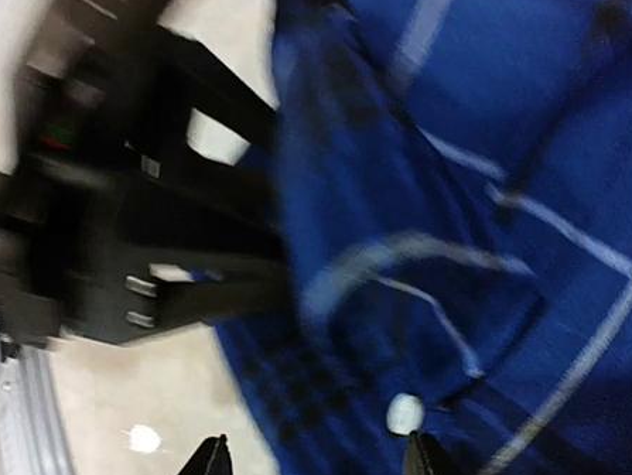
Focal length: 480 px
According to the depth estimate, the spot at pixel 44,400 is 33.0 centimetres from the camera.
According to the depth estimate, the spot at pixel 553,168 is 10.1 centimetres from the camera.
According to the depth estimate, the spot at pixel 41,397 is 33.4 centimetres from the camera.
